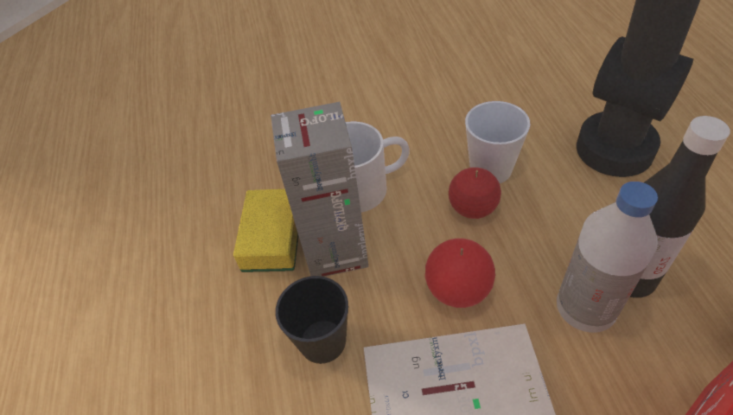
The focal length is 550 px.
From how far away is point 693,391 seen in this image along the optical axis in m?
0.551

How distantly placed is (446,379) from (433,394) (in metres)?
0.021

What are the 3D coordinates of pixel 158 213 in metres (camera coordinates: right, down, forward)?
(-0.287, 0.009, 0.758)

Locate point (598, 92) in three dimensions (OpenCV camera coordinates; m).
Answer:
(0.285, -0.142, 0.674)

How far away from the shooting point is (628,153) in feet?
2.336

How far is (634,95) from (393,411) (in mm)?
451

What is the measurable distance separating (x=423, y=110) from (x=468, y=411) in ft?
1.531

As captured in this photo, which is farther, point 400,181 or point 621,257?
point 400,181

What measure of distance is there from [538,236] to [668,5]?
0.287 meters

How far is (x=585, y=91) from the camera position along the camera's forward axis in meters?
0.847

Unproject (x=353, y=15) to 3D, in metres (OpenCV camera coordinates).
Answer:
(-0.025, -0.361, 1.033)

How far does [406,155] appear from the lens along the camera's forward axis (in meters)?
0.731

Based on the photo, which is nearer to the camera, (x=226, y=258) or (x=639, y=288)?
(x=639, y=288)

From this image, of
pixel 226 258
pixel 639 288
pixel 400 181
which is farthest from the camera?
pixel 400 181

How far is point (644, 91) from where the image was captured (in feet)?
2.080

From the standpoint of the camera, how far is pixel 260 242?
2.184 feet

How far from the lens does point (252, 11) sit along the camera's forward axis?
107.2cm

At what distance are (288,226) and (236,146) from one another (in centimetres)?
21.7

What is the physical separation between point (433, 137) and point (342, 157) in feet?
1.035

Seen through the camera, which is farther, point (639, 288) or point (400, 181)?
point (400, 181)

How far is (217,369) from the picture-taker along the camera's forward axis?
1.990ft

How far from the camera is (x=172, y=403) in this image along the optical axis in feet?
1.924

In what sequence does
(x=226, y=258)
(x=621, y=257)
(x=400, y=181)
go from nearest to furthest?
(x=621, y=257), (x=226, y=258), (x=400, y=181)
